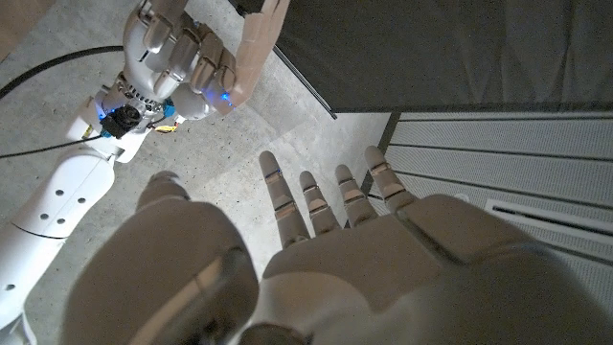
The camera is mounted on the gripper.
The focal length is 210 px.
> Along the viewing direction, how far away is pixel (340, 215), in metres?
1.461 m
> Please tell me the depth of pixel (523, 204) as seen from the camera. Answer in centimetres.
94.2 cm
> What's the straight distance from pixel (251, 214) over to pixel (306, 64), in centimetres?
64.6 cm
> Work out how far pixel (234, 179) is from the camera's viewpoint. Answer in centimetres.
92.6 cm
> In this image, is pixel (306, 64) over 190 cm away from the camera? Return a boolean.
false
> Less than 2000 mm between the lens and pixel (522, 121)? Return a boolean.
true
